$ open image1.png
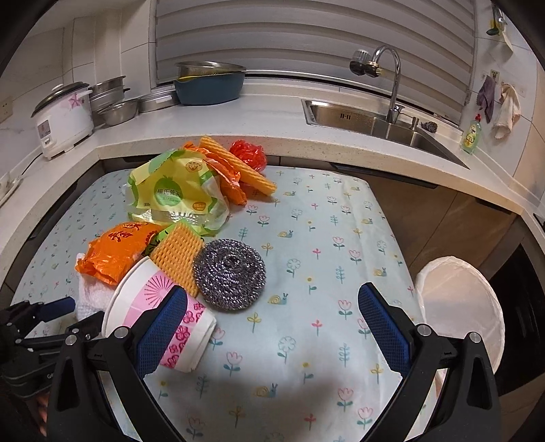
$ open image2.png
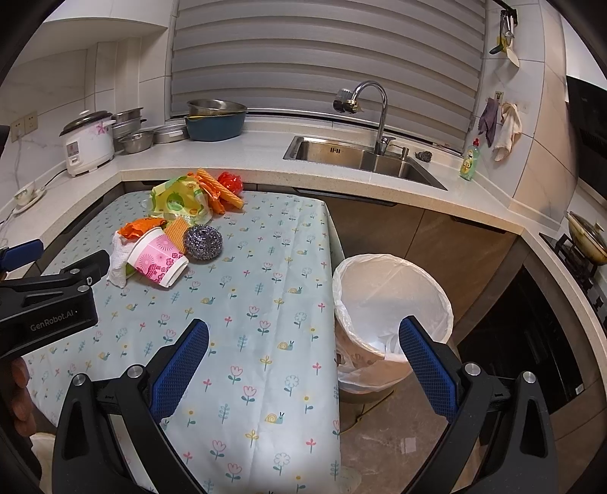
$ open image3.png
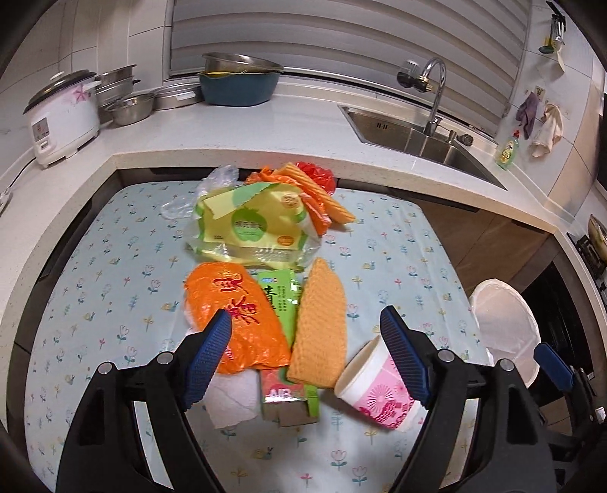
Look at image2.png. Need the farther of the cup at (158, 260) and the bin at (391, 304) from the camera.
the bin
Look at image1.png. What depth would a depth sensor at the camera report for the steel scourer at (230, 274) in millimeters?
189 millimetres
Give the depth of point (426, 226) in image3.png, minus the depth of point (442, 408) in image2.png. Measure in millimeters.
357 millimetres
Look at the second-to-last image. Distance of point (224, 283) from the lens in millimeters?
359 millimetres
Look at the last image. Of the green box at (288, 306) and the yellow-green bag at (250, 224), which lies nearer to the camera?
the green box
